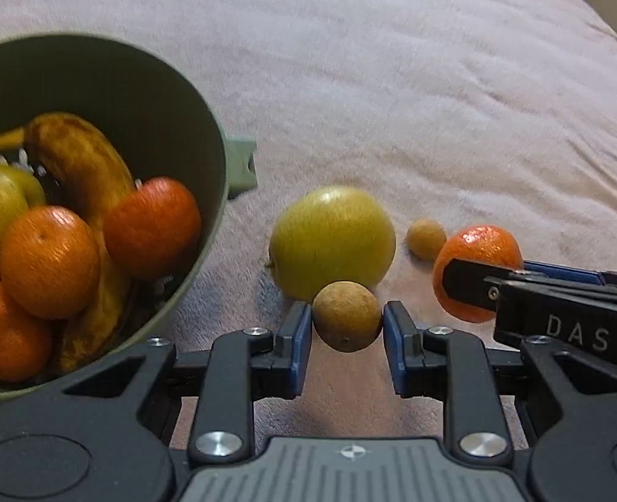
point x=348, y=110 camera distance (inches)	13.7
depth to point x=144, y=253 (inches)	7.2
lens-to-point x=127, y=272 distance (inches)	7.6
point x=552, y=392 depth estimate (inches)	2.8
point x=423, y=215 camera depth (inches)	12.0
